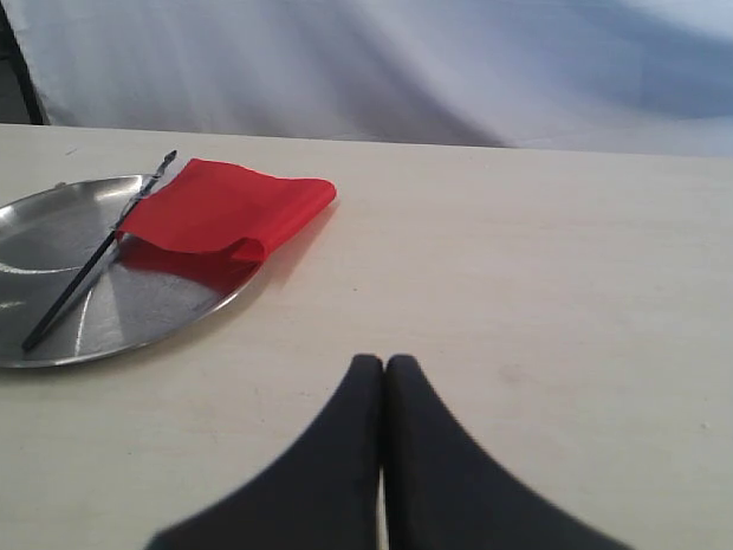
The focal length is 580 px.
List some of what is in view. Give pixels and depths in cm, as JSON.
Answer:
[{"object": "tray", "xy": [62, 227], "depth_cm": 50.9}]

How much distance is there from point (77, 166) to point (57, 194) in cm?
10.3

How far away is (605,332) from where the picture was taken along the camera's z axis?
1.316ft

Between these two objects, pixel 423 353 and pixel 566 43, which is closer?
pixel 423 353

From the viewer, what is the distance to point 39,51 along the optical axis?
112.4 centimetres

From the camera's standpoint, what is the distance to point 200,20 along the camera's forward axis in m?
1.067

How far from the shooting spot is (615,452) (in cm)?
32.2

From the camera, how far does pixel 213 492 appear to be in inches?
11.94

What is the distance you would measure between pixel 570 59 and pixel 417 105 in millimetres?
284

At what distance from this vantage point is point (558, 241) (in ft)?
1.630

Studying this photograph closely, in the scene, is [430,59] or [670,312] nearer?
[670,312]

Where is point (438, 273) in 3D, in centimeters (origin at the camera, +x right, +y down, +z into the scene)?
(5.6, -0.1, 45.9)

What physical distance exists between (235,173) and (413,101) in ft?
2.084

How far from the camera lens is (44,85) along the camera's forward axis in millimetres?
1163

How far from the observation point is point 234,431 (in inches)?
13.20

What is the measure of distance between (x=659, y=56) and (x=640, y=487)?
960 mm

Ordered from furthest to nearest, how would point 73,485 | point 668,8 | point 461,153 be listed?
point 668,8 → point 461,153 → point 73,485

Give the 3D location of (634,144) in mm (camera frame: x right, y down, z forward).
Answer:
(514, -250, 1116)
